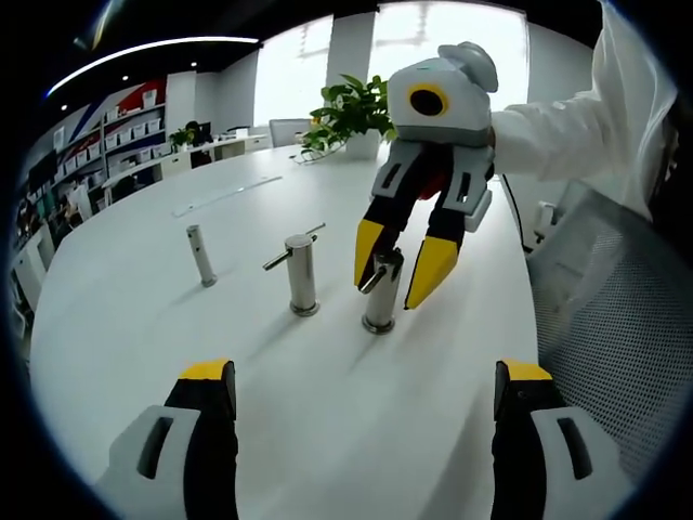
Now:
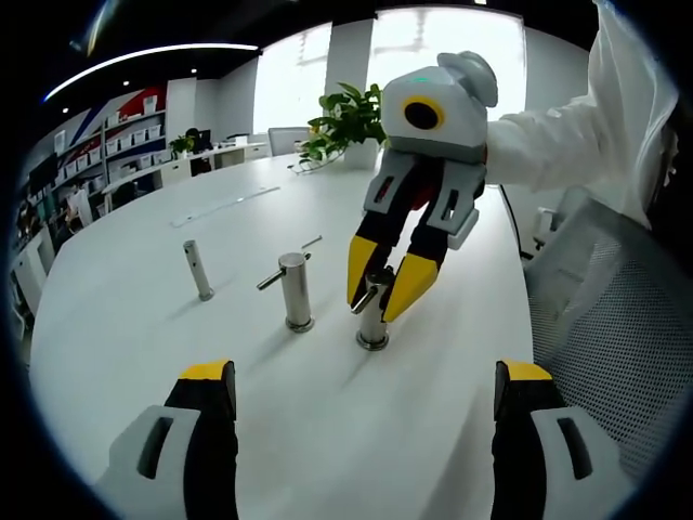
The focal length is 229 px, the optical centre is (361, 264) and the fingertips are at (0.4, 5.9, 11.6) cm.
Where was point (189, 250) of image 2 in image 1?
[193, 235]
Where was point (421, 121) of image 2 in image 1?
[427, 108]
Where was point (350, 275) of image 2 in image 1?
[357, 257]
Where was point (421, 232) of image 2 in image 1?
[438, 215]
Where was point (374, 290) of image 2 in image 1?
[382, 271]
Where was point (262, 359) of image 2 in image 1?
[266, 344]
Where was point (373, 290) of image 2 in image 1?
[381, 271]
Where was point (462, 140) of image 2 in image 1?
[467, 124]
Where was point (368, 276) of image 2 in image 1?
[376, 257]
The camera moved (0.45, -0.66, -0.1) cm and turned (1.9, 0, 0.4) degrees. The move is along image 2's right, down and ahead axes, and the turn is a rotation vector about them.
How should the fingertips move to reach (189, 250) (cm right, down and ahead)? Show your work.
In image 1: (193, 235)
Lens distortion: too large to triangulate
Depth ≈ 16.7 cm
Right of the camera ≈ -15.8 cm
Down from the camera ≈ -1.2 cm
From the fingertips = (right, down, depth) - fingertips = (-15.8, -1.2, 16.7) - (0.4, 5.9, 11.6) = (-16.2, -7.1, 5.1) cm
Between the fingers? no
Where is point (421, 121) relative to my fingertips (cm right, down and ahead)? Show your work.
In image 1: (427, 108)
Lens distortion: too large to triangulate
Depth ≈ 12.5 cm
Right of the camera ≈ 4.0 cm
Down from the camera ≈ -9.3 cm
From the fingertips = (right, down, depth) - fingertips = (4.0, -9.3, 12.5) - (0.4, 5.9, 11.6) = (3.6, -15.2, 0.9) cm
Between the fingers? no
